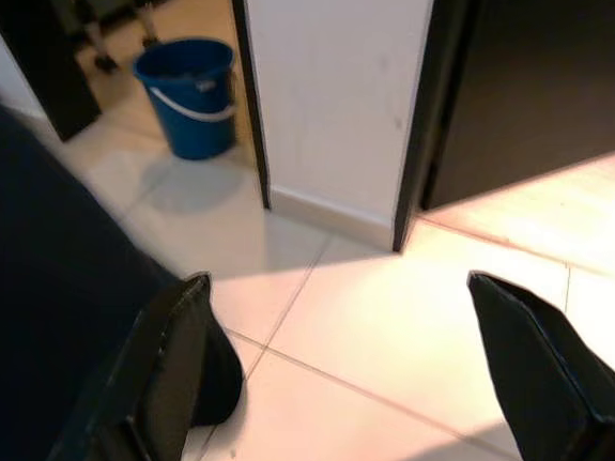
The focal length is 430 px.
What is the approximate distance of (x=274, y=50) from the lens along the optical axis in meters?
0.82

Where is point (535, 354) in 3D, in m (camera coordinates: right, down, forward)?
(0.043, 0.023, 0.081)

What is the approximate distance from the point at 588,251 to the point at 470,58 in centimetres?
61.5

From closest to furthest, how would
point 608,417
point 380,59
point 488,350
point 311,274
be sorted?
point 608,417 → point 488,350 → point 380,59 → point 311,274

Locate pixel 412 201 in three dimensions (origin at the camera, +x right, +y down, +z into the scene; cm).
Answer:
(21.9, -6.0, 90.7)

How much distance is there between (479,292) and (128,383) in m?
0.08

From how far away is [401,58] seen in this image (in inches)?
29.40

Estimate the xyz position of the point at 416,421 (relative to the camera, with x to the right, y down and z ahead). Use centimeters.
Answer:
(21.3, 37.4, 84.6)

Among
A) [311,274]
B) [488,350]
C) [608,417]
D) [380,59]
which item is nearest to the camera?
[608,417]

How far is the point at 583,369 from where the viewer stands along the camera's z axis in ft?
0.24

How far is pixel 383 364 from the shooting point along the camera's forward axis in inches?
36.25

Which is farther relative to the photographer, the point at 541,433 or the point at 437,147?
the point at 437,147

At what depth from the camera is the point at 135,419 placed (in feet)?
0.22

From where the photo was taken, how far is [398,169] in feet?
2.87

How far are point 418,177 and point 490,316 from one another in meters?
0.79

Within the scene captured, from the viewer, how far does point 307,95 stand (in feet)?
2.80

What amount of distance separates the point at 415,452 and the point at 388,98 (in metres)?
0.66

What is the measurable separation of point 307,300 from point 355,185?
0.963 ft

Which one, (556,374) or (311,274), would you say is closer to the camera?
(556,374)

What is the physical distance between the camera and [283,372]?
0.91 meters

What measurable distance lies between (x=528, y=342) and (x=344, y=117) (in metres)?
0.81

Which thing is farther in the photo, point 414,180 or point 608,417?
point 414,180

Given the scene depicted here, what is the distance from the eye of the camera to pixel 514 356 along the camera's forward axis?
8.9cm
